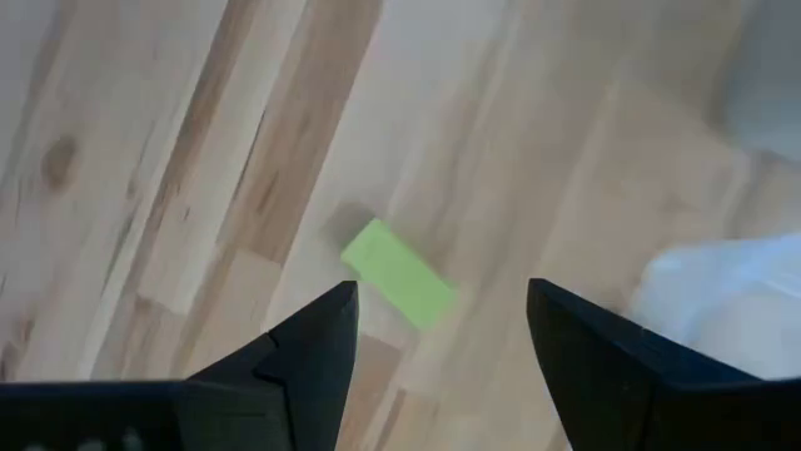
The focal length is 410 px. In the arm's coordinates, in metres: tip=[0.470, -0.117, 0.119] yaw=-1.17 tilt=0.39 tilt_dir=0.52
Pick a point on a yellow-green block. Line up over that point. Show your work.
Yellow-green block: at (399, 291)
Spot straight below the gripper: (437, 265)
Error right in the image ≈ -0.021 m
Error up in the image ≈ -0.014 m
Image right, in the arm's axes = (cos(yaw), sin(yaw)) = (cos(-1.17), sin(-1.17)) = (0.390, -0.921)
Image up, in the arm's axes = (-sin(yaw), cos(yaw)) = (0.921, 0.390)
Move = error right × image right + error up × image up = -0.021 × (0.390, -0.921) + (-0.014) × (0.921, 0.390) = (-0.021, 0.014) m
New position = tip + move = (0.470, -0.117) + (-0.021, 0.014) = (0.449, -0.103) m
Length of the move = √((-0.021)² + 0.014²) = 0.025 m
Lined up already (within 0.02 m)? 0.025 ≥ 0.02, so no
